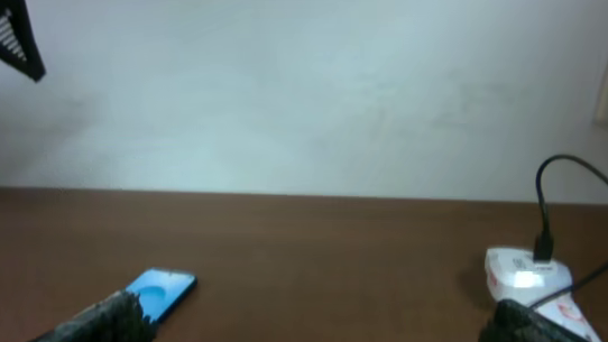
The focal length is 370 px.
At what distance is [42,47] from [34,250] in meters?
0.359

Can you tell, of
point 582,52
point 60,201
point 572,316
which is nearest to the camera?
point 572,316

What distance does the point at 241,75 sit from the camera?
611 mm

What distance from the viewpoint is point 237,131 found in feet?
2.125

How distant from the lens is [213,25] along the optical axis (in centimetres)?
59.1

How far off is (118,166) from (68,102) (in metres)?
0.141

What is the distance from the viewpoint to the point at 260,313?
1.264 feet

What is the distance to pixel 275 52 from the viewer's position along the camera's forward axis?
0.589 m

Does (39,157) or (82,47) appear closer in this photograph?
(82,47)

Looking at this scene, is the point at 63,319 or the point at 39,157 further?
the point at 39,157

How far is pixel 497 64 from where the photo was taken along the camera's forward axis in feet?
1.753

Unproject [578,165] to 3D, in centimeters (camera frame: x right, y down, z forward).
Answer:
(44.3, -0.9, 56.3)

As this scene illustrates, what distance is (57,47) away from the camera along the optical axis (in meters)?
0.651

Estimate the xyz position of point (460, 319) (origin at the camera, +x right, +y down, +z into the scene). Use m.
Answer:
(0.160, 0.151, 0.359)

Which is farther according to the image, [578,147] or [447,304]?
[578,147]

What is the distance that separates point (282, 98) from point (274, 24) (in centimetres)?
11.5

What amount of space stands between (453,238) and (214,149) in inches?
16.87

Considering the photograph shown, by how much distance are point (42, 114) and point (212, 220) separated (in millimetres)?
409

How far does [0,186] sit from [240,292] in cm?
67.4

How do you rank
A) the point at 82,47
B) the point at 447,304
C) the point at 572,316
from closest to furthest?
the point at 572,316 → the point at 447,304 → the point at 82,47

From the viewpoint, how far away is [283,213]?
601mm

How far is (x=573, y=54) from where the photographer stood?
0.510m

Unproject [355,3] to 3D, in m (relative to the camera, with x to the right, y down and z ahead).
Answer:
(0.077, -0.248, 0.542)
